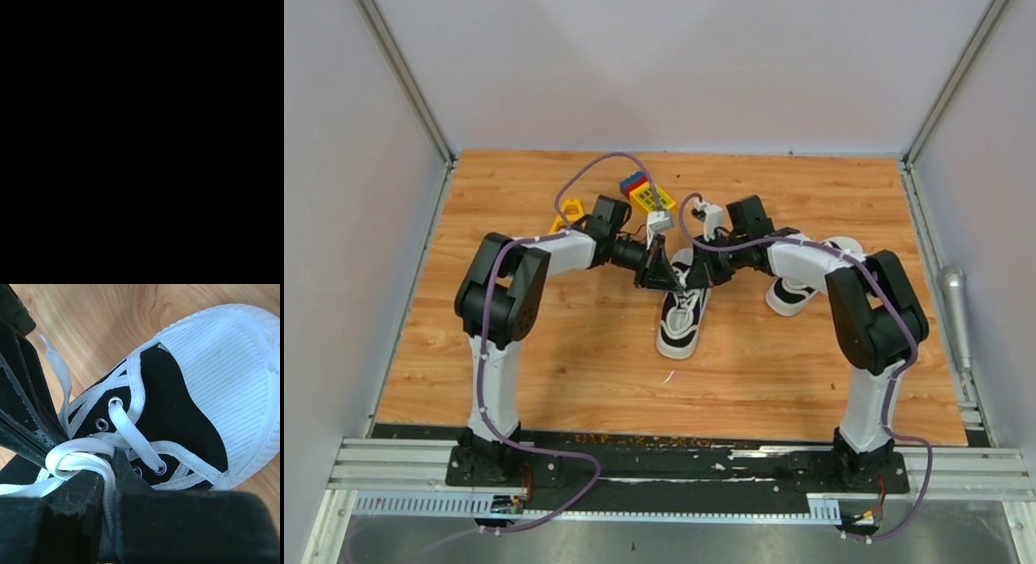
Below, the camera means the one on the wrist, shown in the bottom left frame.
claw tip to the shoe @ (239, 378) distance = 0.08 m
